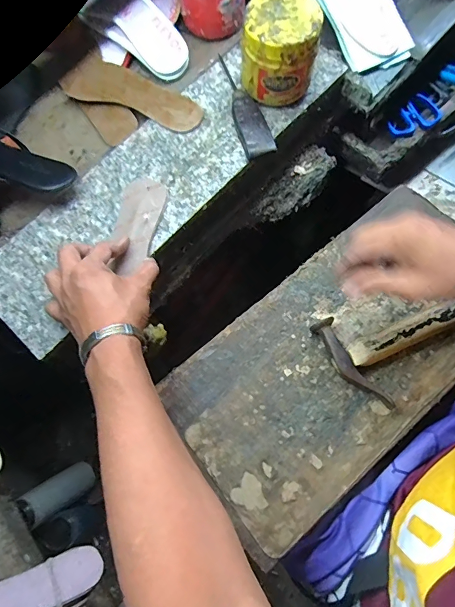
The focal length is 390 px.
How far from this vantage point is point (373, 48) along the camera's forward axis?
0.56 meters

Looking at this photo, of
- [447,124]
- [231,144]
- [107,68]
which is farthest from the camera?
[447,124]

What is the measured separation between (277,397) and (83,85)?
52.8 cm

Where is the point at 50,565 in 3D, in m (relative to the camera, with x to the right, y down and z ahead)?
(-0.221, 0.326, 0.483)

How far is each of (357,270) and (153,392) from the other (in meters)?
0.23

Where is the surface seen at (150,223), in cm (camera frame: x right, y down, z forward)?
(-9.6, -10.0, 48.6)

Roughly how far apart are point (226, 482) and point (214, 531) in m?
0.20

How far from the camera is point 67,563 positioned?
498 millimetres

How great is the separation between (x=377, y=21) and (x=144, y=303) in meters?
0.53

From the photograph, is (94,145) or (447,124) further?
(447,124)

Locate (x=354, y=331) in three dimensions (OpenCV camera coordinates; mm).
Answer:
(170, 37, 519)

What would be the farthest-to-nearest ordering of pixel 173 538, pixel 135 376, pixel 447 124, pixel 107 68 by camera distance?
pixel 447 124 → pixel 107 68 → pixel 135 376 → pixel 173 538

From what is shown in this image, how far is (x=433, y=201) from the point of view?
2.204 ft

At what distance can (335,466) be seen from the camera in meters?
0.46

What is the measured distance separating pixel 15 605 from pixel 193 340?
66.2 centimetres

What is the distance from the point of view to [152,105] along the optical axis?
0.54 metres

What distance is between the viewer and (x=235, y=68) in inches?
21.79

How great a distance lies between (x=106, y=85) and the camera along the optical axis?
1.845ft

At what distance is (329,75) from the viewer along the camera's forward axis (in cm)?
54.9

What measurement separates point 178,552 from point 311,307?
1.171 feet

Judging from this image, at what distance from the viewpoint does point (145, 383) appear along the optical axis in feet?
1.14

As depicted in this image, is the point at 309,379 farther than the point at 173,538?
Yes
